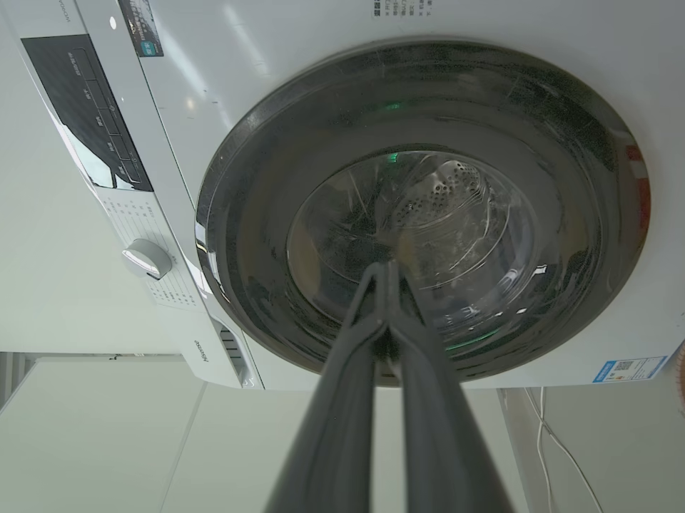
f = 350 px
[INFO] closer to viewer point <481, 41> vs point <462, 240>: point <481, 41>
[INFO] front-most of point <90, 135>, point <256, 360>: point <90, 135>
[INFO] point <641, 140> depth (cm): 31.5
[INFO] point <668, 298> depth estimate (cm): 43.7
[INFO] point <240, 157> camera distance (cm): 31.8
